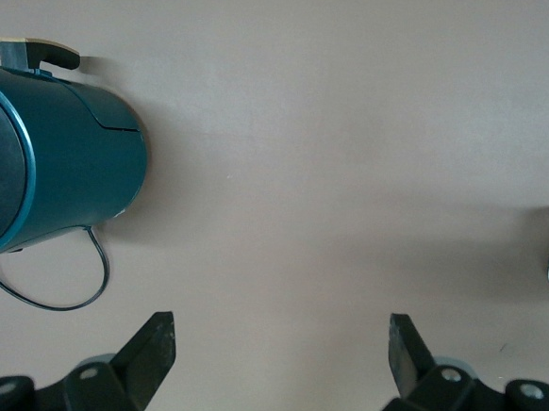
Centering the tool tip on the large dark teal round container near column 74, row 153 calls for a sideways translation of 25.9cm left.
Moving straight along its axis, the tool tip reaches the level of the large dark teal round container after 26.7cm.
